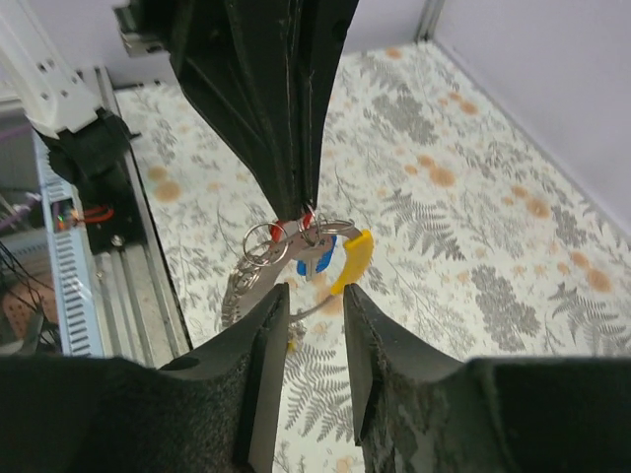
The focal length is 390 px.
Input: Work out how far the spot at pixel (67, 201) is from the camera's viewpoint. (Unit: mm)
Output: 545 mm
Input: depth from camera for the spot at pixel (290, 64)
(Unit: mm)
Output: 132 mm
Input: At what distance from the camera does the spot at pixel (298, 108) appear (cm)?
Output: 14.6 cm
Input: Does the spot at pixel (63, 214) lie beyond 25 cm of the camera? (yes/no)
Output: yes
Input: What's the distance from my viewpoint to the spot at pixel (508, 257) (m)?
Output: 0.594 m
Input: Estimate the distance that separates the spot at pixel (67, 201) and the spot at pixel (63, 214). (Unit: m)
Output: 0.023 m
